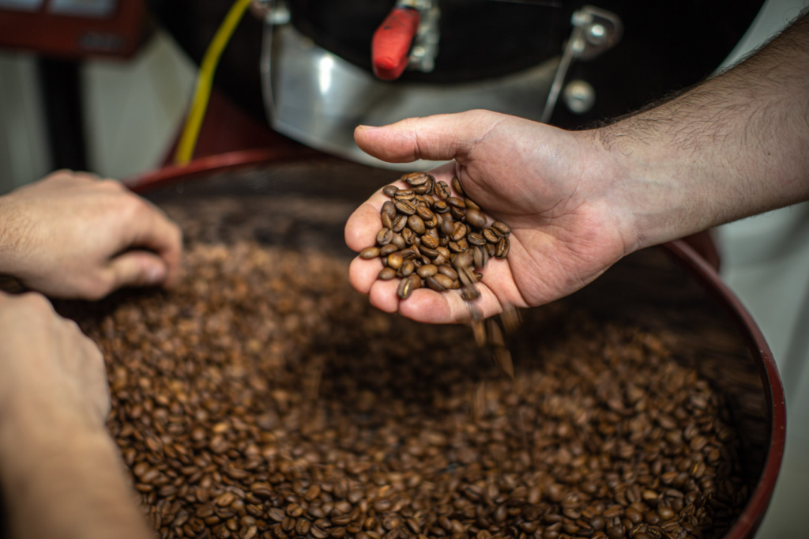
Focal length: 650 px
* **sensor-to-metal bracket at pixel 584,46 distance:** 533 mm
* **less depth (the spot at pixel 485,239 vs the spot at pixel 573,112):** the spot at pixel 485,239
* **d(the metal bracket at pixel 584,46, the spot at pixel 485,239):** 189 mm
